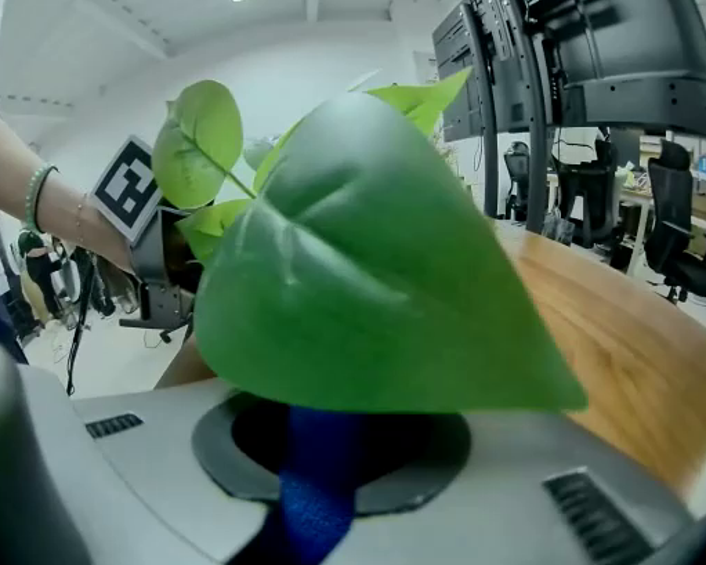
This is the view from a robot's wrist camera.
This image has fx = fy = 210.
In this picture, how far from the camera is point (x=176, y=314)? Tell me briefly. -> The camera is 148 mm from point (x=176, y=314).
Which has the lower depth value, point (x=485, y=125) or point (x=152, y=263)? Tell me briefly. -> Closer: point (x=152, y=263)
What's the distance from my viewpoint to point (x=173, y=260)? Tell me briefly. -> Point (x=173, y=260) sits about 138 mm away.
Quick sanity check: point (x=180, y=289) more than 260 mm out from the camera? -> No.
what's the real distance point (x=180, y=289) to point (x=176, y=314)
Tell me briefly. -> Best guess: 23 mm.
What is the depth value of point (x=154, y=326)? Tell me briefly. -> Estimated at 145 mm.
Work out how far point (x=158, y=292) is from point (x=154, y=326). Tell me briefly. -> ~36 mm
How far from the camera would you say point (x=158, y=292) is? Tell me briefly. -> Roughly 139 mm from the viewpoint.
